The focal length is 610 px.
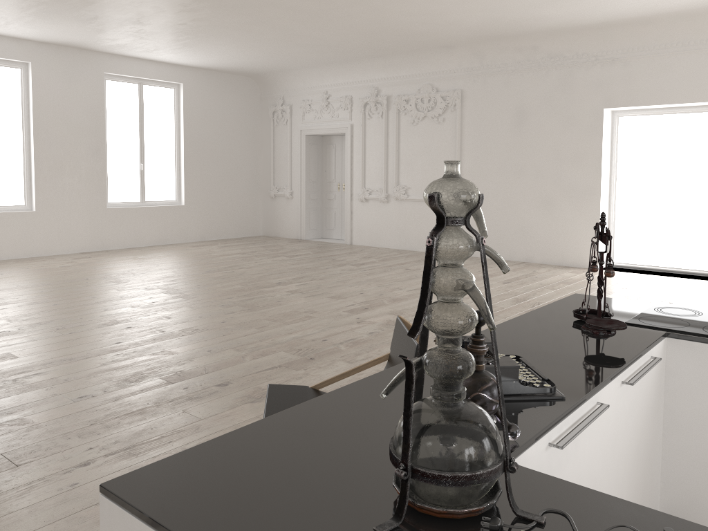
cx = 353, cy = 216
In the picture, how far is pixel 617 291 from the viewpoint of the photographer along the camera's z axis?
8.05 metres

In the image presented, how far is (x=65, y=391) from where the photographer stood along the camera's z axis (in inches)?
166

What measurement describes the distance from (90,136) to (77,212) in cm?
147

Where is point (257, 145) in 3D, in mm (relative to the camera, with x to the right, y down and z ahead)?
(-2345, -1728, 14858)

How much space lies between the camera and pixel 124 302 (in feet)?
23.5

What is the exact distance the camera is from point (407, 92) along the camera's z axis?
1215cm

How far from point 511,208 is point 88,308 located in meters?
7.12

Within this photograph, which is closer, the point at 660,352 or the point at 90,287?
the point at 660,352

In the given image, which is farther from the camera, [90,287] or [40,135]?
[40,135]

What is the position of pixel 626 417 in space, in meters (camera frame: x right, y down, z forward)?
(0.92, 0.68, 2.07)

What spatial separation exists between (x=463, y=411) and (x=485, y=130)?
10.4 meters

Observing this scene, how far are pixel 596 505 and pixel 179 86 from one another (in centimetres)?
1324

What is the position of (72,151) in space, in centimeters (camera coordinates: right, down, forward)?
(-524, -122, 1140)

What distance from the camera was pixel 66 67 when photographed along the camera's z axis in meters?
11.2

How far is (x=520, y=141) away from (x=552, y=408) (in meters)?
9.52

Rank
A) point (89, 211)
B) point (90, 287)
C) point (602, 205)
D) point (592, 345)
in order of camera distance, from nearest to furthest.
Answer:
point (592, 345) → point (90, 287) → point (602, 205) → point (89, 211)

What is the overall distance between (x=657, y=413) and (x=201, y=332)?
435 cm

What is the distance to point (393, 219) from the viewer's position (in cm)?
1252

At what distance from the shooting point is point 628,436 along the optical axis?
83.2 inches

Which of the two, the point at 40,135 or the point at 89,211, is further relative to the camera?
the point at 89,211

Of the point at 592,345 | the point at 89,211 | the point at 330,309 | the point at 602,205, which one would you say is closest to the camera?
the point at 592,345

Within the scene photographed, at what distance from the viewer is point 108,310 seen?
6.75 m

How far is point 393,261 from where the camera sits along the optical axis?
420 inches
